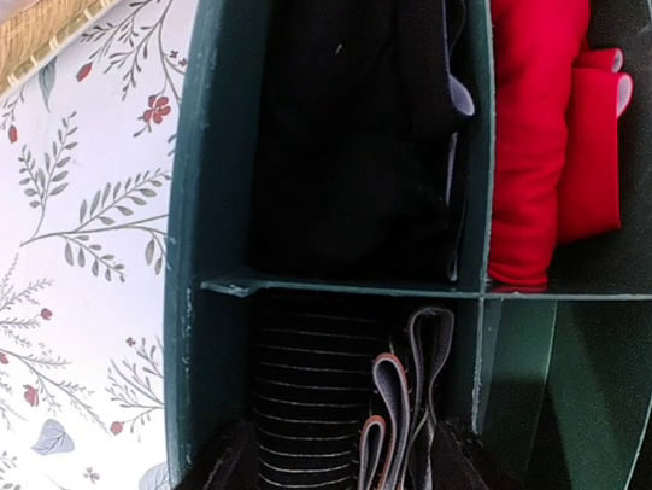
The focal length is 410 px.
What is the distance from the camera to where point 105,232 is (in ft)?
0.519

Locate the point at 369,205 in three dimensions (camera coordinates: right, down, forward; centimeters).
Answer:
(1.0, -0.9, 9.6)

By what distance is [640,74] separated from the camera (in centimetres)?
9.1

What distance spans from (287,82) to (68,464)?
0.206 metres

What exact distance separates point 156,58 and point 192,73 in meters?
0.107

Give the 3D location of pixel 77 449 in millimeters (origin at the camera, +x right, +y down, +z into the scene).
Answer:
(-123, 102, 161)

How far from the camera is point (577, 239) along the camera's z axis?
0.116m

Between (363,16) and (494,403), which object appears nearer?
(363,16)

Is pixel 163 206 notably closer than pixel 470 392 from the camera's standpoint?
No

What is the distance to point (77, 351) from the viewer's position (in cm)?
16.0

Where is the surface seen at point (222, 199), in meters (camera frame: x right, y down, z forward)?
(-0.023, -0.010, 0.088)

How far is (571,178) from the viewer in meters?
0.106

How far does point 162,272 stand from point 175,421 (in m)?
0.094

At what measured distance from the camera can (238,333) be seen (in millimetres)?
101

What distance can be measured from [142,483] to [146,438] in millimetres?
27

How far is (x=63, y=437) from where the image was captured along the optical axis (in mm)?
161

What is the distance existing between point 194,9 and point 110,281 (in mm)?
124

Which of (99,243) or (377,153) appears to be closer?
(377,153)

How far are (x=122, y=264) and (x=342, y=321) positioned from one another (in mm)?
104

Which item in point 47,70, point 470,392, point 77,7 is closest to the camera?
point 470,392

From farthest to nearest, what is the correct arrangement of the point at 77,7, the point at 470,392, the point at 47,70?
the point at 47,70 > the point at 77,7 > the point at 470,392

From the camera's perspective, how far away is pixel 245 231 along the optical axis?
105mm

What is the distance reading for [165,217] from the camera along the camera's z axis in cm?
15.7
